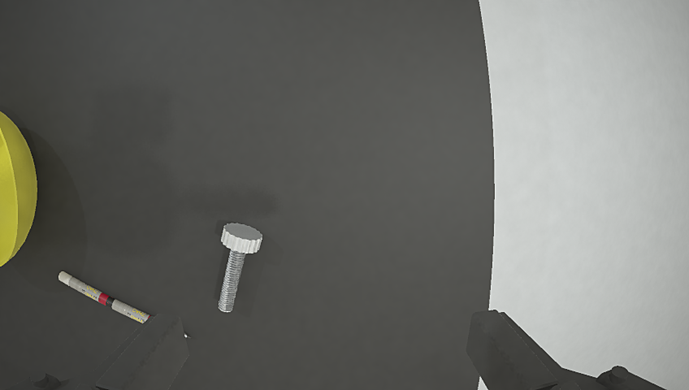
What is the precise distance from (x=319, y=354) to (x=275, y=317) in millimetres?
54

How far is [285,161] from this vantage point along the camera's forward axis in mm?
239

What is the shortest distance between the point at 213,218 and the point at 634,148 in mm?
1719

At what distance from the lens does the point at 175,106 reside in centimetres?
22.5

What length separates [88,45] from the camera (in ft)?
0.679

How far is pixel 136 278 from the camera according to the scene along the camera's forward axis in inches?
9.90

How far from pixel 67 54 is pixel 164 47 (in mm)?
104

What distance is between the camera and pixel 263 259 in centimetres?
25.4

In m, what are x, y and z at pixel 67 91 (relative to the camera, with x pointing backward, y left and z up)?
(-0.213, 0.237, 0.089)

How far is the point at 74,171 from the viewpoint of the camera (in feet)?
0.748

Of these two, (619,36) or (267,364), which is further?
(619,36)

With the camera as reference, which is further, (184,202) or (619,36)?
(619,36)

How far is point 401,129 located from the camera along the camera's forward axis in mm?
240

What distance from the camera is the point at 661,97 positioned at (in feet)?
3.658

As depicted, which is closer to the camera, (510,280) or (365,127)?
(365,127)

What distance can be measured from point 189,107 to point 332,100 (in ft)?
0.347

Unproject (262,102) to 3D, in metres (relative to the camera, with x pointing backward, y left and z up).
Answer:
(-0.230, 0.058, 0.065)
